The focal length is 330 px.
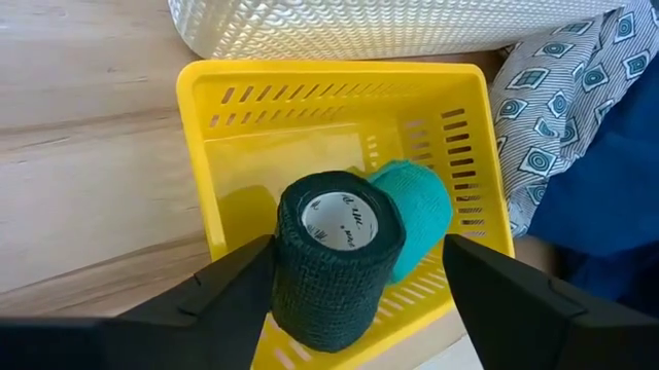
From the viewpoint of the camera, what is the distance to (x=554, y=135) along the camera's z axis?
0.190 m

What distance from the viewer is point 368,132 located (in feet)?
0.642

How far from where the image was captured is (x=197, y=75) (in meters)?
0.097

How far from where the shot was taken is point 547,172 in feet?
0.582

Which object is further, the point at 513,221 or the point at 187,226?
the point at 513,221

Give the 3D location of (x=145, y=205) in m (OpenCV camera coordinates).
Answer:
(-0.078, 0.007, 0.139)

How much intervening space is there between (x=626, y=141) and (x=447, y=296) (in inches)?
7.43

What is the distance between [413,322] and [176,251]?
0.105 m

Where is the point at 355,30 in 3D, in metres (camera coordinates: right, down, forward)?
(0.010, -0.066, 0.139)

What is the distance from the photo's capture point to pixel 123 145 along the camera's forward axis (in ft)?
0.445

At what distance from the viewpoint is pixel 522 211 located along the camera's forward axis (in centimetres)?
21.8

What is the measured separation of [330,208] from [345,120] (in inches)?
3.50

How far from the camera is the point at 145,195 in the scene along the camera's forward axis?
0.139m

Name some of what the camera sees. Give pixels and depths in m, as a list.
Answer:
- small yellow basket (221, 154): 0.153 m
- dark green roll (293, 279): 0.100 m
- teal roll (422, 206): 0.149 m

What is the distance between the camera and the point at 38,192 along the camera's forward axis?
0.397 ft

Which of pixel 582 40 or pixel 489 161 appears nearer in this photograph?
pixel 489 161

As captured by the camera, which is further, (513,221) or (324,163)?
(513,221)

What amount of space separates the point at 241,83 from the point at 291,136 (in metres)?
0.061
